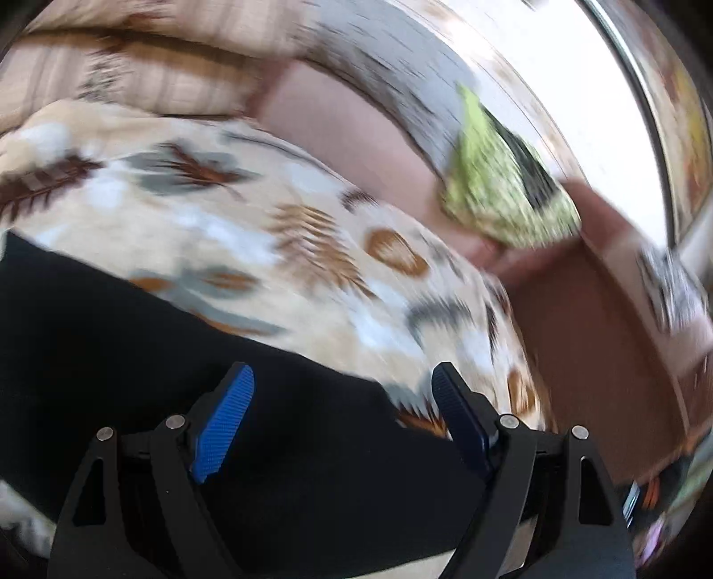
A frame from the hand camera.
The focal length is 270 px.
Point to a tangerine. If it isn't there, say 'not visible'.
not visible

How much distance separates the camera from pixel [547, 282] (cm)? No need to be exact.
about 69 cm

